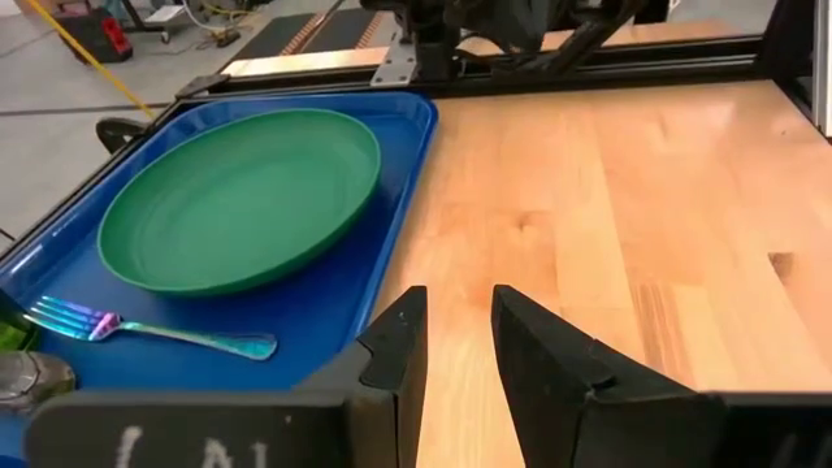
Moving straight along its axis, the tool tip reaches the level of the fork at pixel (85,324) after 194 mm.
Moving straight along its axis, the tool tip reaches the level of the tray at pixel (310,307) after 188 mm.
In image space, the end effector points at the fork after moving down.
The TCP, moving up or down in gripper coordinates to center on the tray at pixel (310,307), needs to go 104 mm down.
